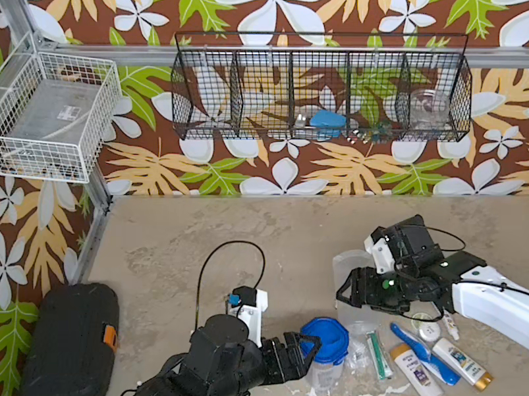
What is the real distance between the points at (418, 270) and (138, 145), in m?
0.762
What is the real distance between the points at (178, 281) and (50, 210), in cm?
31.0
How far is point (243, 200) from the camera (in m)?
1.251
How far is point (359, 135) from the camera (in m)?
0.960
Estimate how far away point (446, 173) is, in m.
1.209
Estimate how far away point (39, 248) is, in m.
0.991
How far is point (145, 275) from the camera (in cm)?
108.9
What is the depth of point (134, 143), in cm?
114.2
